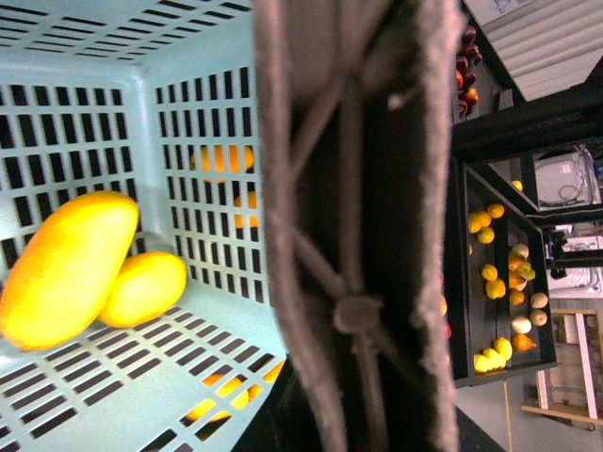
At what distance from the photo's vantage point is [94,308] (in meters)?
0.24

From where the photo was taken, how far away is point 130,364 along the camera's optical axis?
250 millimetres

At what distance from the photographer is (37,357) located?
0.25 meters

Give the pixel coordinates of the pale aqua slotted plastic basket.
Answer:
[114,378]

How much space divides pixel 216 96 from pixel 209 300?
16.4 centimetres

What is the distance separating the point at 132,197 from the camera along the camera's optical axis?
31.0 cm

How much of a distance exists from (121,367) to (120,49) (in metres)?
0.21

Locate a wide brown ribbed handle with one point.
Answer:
(349, 227)

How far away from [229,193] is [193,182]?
0.130 feet

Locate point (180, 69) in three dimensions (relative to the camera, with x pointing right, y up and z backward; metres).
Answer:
(-0.089, 0.120, -0.276)

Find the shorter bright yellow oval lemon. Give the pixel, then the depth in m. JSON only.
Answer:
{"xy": [146, 287], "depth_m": 0.282}

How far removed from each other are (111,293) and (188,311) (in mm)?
66

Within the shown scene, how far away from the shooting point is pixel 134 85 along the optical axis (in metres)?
0.30

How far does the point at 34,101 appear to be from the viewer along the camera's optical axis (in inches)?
9.87

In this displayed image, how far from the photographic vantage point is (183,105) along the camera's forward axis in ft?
0.94

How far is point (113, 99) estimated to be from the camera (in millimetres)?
292

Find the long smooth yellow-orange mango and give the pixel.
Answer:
(66, 268)

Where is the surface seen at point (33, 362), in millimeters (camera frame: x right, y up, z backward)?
(-174, -85, -242)
